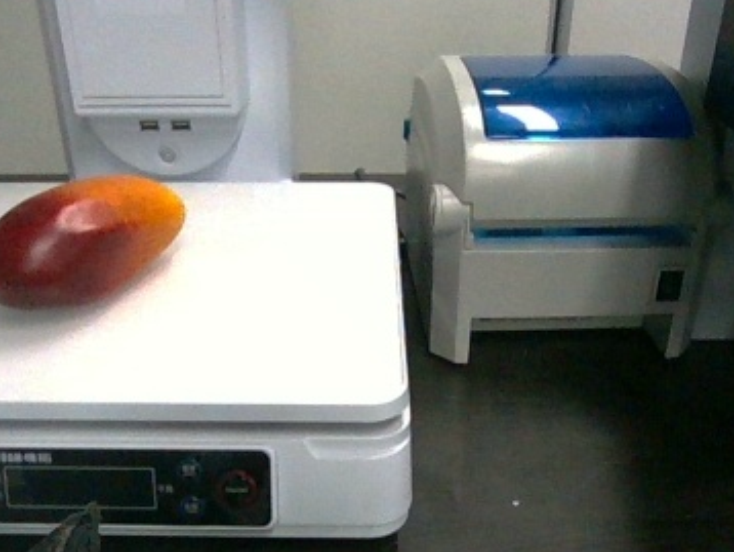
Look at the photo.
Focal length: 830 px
How far is the mango displaced sideways from the gripper fingers in centimeters? Round it. left by 15 centimeters
Given the gripper's current pointing direction, how far ahead of the fingertips is the mango in centimeters? Round it. 29 centimeters
